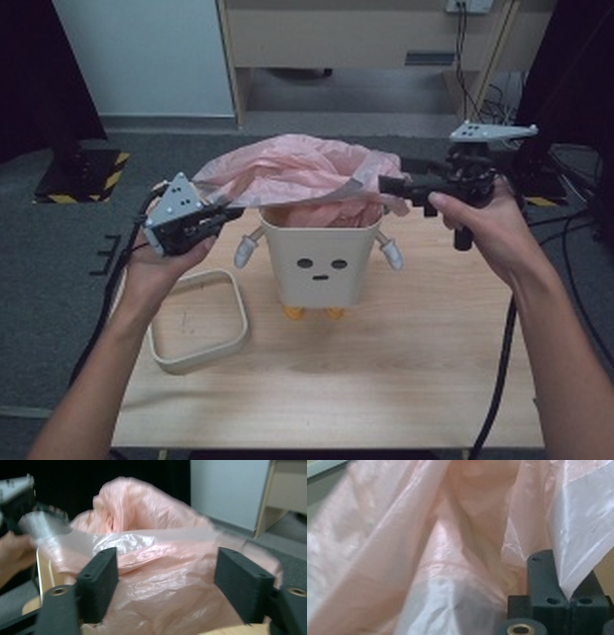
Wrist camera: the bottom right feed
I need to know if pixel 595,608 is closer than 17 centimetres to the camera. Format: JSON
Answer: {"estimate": true}
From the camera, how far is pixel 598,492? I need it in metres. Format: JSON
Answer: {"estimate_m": 0.084}
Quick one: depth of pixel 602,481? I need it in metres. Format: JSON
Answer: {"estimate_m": 0.084}
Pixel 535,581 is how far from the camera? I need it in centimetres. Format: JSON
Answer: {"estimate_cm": 8.6}
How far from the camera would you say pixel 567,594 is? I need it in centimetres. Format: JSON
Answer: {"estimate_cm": 7.9}
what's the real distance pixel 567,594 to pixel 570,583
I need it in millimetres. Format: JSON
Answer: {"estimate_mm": 3}
